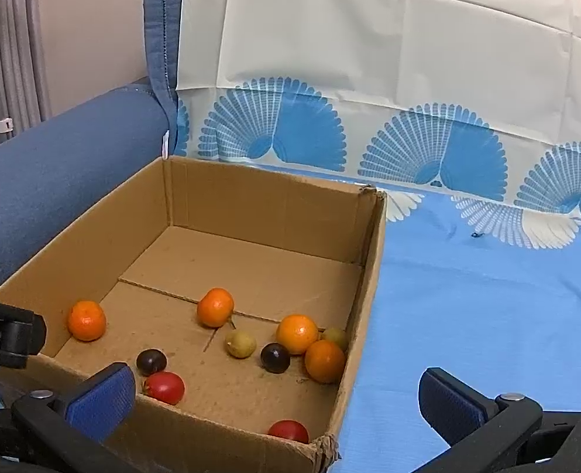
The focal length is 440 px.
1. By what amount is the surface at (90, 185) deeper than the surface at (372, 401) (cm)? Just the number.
14.2
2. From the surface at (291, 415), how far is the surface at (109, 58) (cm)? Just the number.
96.8
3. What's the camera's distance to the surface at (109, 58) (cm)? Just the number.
96.3
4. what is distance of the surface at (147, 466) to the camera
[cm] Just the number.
26.1
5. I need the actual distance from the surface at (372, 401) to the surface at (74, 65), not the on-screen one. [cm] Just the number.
105.9
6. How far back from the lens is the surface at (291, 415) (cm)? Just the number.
34.4
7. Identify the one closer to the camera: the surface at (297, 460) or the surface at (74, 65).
surface at (297, 460)
